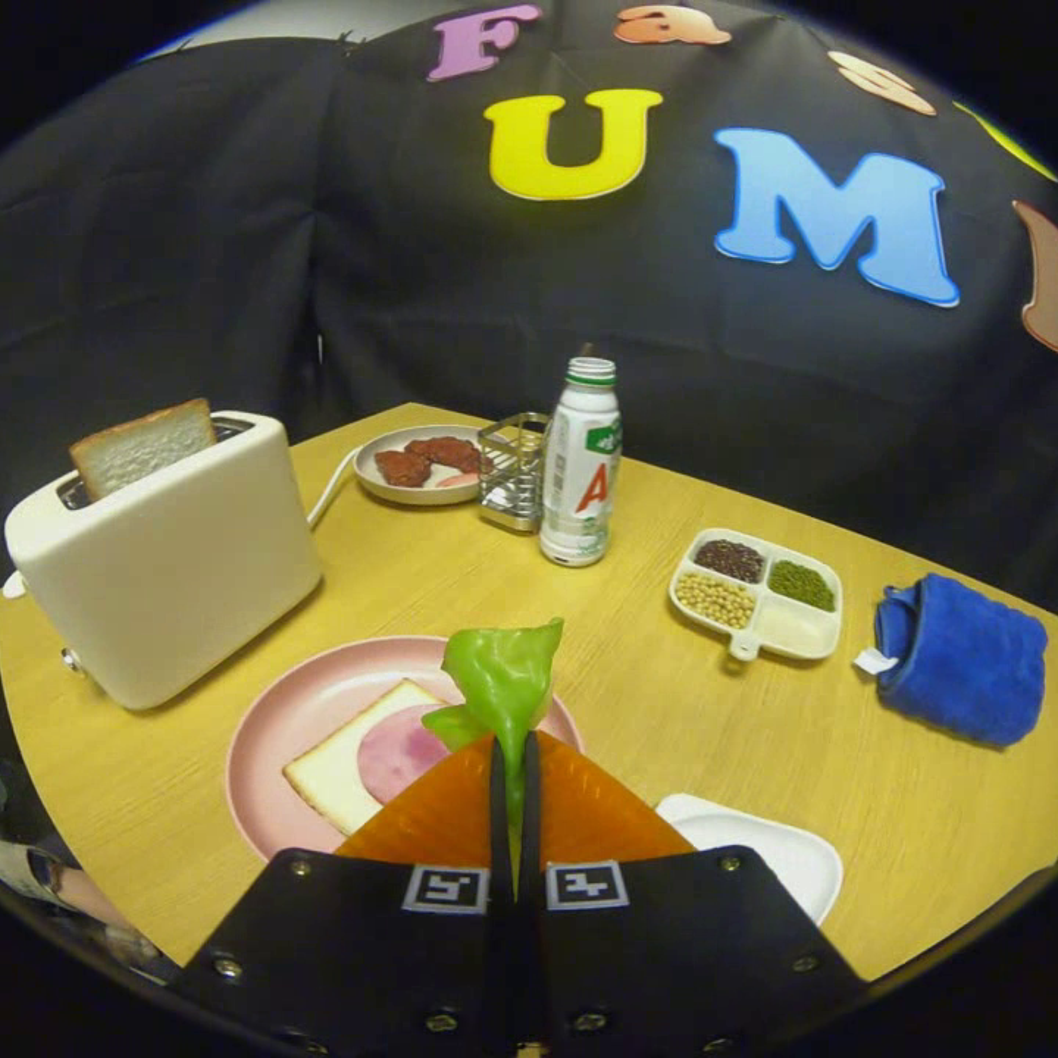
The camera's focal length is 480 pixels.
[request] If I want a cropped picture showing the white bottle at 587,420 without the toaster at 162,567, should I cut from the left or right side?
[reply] left
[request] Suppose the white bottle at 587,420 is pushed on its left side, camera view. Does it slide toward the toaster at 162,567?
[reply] no
